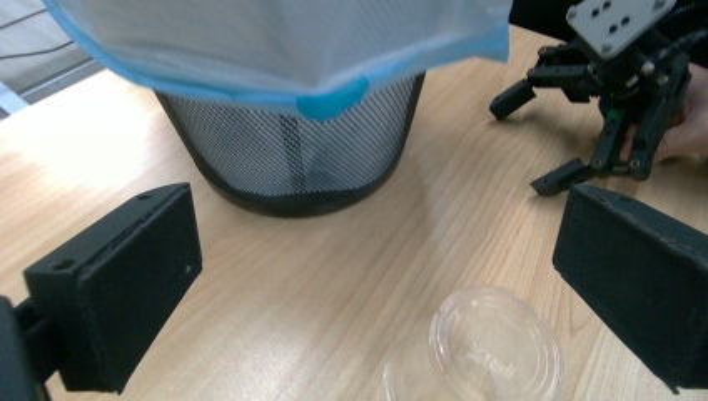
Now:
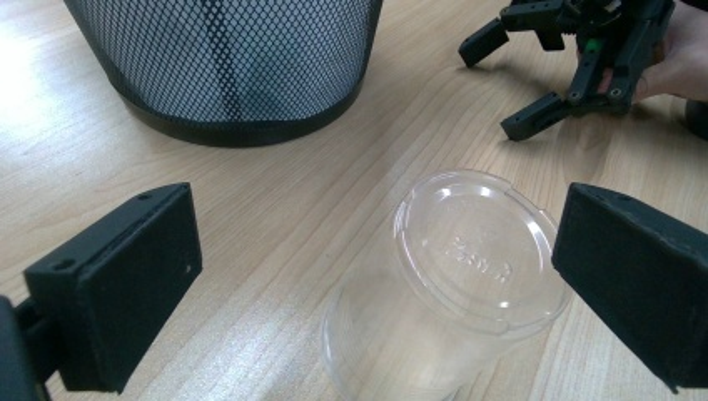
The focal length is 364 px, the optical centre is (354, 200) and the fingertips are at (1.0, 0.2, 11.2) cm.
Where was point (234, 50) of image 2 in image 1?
[303, 146]
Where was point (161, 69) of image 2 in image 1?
[242, 160]
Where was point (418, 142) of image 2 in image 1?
[455, 203]
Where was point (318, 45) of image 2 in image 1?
[370, 134]
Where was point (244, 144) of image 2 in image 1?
[308, 214]
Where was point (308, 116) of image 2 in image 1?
[360, 186]
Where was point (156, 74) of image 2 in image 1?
[237, 163]
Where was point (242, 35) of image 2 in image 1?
[311, 136]
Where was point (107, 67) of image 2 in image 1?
[193, 153]
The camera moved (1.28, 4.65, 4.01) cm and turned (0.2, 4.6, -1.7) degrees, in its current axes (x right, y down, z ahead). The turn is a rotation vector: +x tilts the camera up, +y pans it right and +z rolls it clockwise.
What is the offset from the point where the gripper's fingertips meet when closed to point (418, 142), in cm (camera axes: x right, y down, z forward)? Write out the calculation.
In image 1: (455, 203)
Lens distortion: small
Without the rotation = (455, 203) rotated by (-0.2, -4.6, 1.7) degrees = (424, 207)
Disparity in y = 207 - 142 = 65 px
Pixels from centre = 207 - 200 = 7 px
Depth = (focal length · move down - pixels from centre · move ahead) / disparity = (364 · 4.65 - 7 · 4.01) / 65 = (1692.6 - 28.07) / 65 = 1664.53 / 65 = 25.6 cm
Right of the camera = (x - centre x) · depth / focal length = (418 - 354) · 25.6 / 364 = 4.5 cm
Down from the camera = (y - centre y) · depth / focal length = (142 - 200) · 25.6 / 364 = -4.1 cm
From the fingertips = (right, down, depth) - fingertips = (4.5, -4.1, 25.6) - (1.0, 0.2, 11.2) = (3.5, -4.3, 14.4) cm
Is that point where the fingertips would close? no
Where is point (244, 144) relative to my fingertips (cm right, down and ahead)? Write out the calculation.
In image 1: (308, 214)
Lens distortion: small
Without the rotation = (308, 214) rotated by (-0.2, -4.6, 1.7) degrees = (278, 214)
Disparity in y = 214 - 144 = 70 px
Pixels from centre = 214 - 200 = 14 px
Depth = (focal length · move down - pixels from centre · move ahead) / disparity = (364 · 4.65 - 14 · 4.01) / 70 = (1692.6 - 56.14) / 70 = 1636.46 / 70 = 23.4 cm
Right of the camera = (x - centre x) · depth / focal length = (244 - 354) · 23.4 / 364 = -7.1 cm
Down from the camera = (y - centre y) · depth / focal length = (144 - 200) · 23.4 / 364 = -3.6 cm
From the fingertips = (right, down, depth) - fingertips = (-7.1, -3.6, 23.4) - (1.0, 0.2, 11.2) = (-8.1, -3.8, 12.2) cm
Is that point where the fingertips would close? no
